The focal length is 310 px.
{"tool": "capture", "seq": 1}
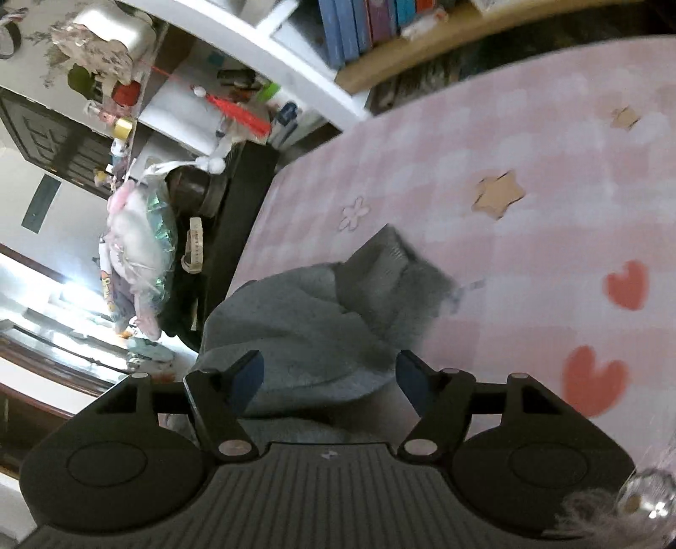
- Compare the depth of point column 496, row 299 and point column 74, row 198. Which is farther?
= point column 74, row 198
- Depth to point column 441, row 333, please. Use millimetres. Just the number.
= 161
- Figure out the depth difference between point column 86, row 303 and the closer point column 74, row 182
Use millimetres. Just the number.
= 268
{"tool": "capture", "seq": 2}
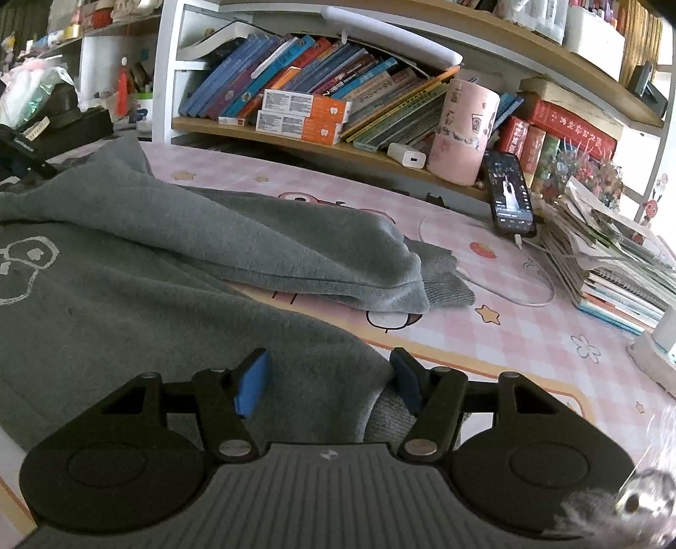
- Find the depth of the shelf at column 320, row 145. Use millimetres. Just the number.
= 482
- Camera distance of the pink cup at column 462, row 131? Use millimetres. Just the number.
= 396
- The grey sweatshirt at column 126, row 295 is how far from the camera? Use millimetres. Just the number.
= 156
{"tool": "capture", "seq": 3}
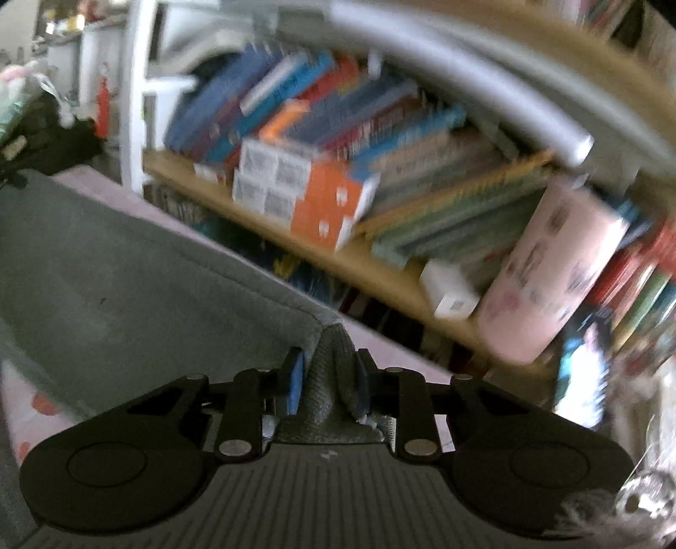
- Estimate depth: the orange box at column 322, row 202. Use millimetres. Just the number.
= 305
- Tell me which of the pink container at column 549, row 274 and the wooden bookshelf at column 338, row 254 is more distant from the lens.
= wooden bookshelf
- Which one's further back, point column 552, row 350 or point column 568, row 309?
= point column 552, row 350
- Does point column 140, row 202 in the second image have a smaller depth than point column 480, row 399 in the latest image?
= Nope
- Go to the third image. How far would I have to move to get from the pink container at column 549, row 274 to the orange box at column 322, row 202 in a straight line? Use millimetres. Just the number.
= 219
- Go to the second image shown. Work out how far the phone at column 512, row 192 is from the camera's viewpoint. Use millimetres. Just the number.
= 418
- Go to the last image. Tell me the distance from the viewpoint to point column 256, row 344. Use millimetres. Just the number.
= 161
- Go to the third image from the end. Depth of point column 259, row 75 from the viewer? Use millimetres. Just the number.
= 486
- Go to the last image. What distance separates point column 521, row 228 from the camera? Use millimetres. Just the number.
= 269
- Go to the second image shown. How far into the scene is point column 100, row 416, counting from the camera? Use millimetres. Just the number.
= 55
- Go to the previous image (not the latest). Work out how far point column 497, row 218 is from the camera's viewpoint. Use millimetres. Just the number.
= 407
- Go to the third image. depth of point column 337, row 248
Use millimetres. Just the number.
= 327
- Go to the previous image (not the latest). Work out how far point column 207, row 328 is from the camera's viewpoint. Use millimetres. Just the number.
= 149
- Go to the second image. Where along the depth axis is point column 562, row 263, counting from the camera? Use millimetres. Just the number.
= 335
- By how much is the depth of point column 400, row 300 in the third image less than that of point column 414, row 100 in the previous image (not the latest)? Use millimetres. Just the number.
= 161
